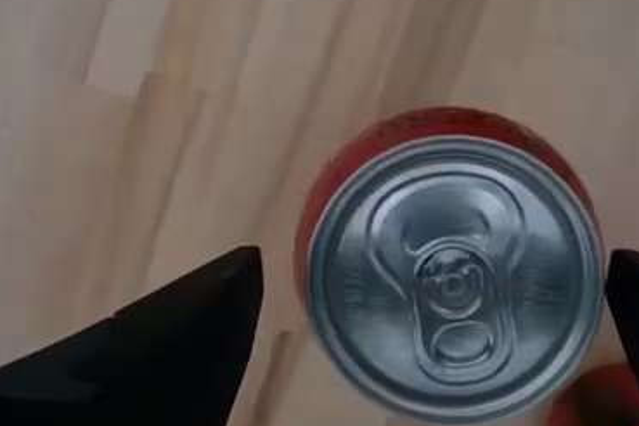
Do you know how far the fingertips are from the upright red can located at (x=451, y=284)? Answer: 0.6 centimeters from the fingertips.
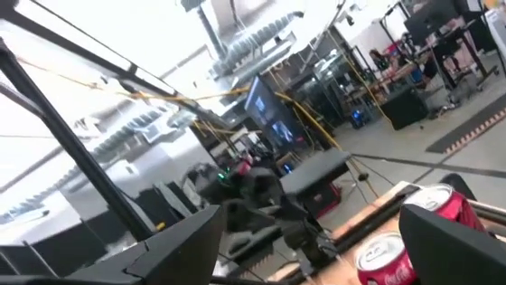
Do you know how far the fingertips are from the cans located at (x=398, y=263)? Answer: 17.5 centimeters from the fingertips.
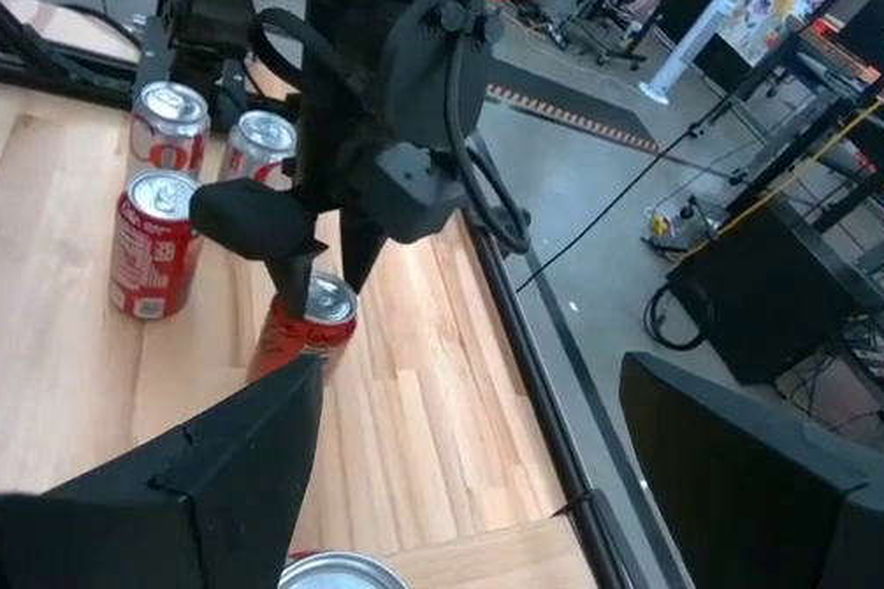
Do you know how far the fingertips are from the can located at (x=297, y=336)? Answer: 30.4 centimeters from the fingertips.
